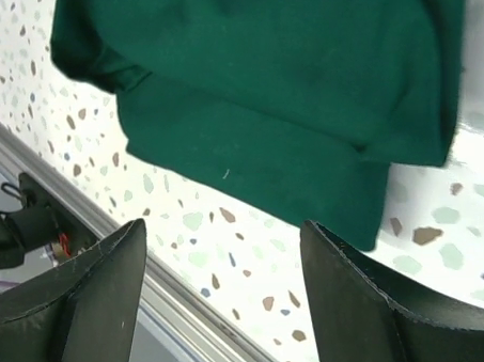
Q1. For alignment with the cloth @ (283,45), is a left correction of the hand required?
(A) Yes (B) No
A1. (B) No

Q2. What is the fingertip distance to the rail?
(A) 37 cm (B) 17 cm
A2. (A) 37 cm

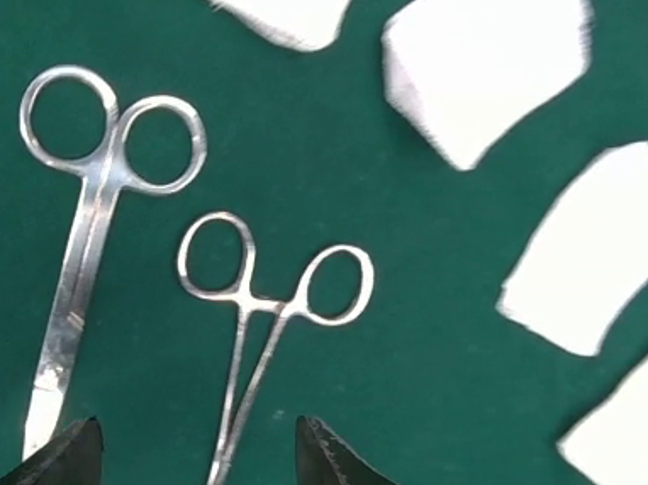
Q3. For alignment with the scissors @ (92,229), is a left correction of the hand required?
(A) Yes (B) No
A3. (A) Yes

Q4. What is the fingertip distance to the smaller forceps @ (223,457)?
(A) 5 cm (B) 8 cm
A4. (B) 8 cm

